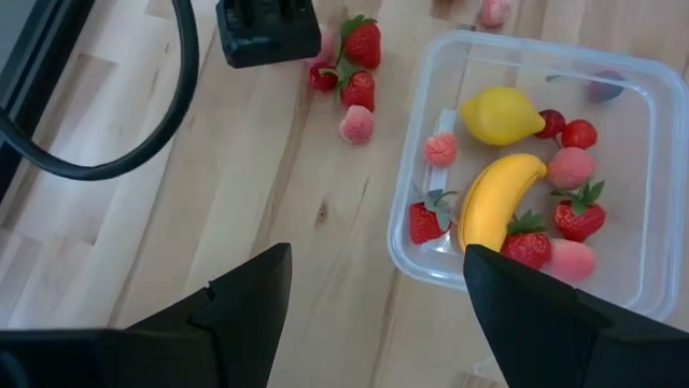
Splitting the photo down the middle, which half would be wrong to throw away if the banana is needed, right or left?
Right
Which way, left or right, should the banana be pushed, as seen from the camera, to bring it to the middle of the picture?
Left
If the next step is grabbing the pink berry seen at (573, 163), which way, left or right in the camera image, should the gripper head?
Right
